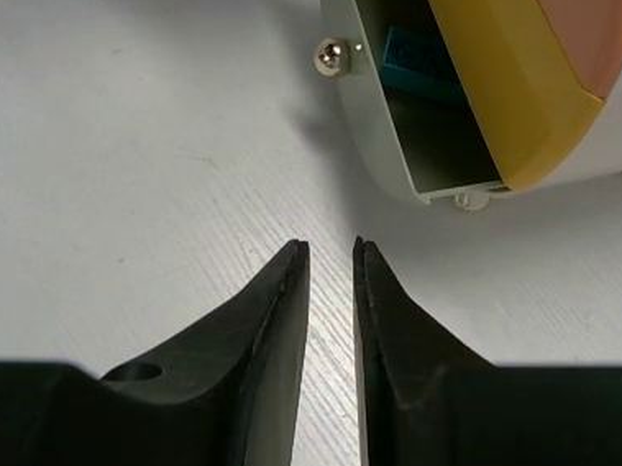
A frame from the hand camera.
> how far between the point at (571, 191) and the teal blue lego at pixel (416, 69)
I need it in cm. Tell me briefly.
My estimate is 13.3 centimetres.
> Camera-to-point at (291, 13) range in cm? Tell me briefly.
The point at (291, 13) sits about 44.3 centimetres away.
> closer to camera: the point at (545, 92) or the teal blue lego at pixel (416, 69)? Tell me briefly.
Going with the point at (545, 92).
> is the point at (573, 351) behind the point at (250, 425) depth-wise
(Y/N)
Y.
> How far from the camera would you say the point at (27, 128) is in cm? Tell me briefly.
Around 39.4 centimetres.
